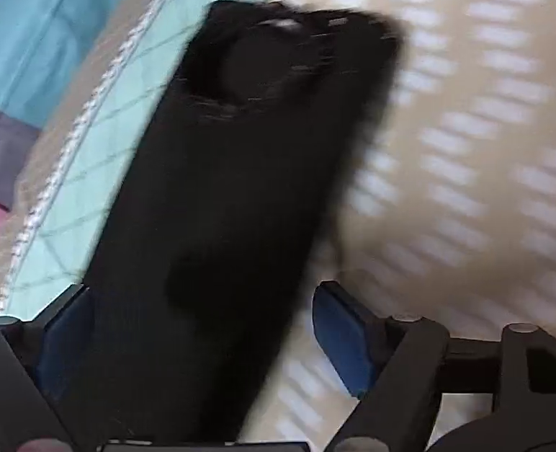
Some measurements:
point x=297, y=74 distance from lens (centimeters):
15.6
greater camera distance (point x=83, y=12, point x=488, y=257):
point x=83, y=12
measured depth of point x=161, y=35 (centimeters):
21.9
